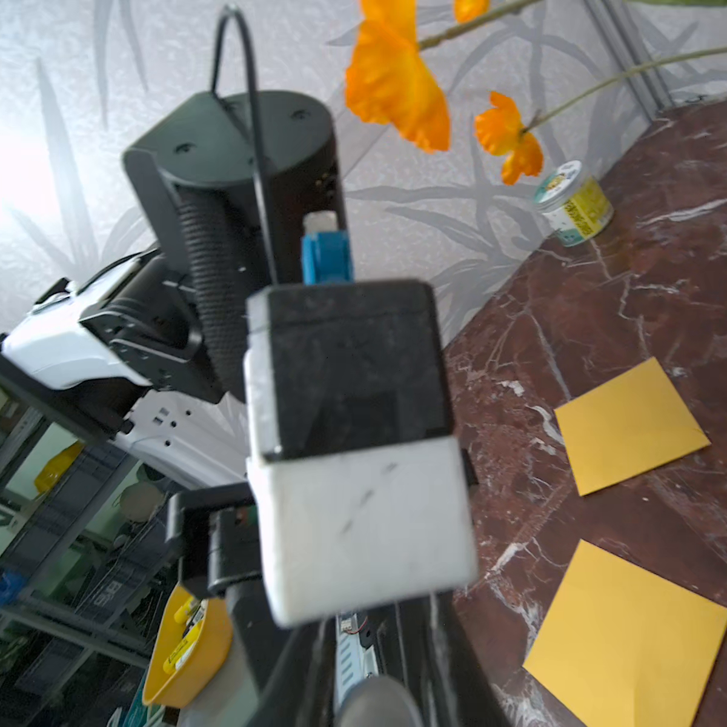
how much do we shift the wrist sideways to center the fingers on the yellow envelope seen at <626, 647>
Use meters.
Right by 0.178 m.
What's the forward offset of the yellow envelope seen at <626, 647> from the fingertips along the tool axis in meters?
0.117 m.
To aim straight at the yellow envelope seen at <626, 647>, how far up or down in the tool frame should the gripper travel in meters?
Down by 0.210 m.
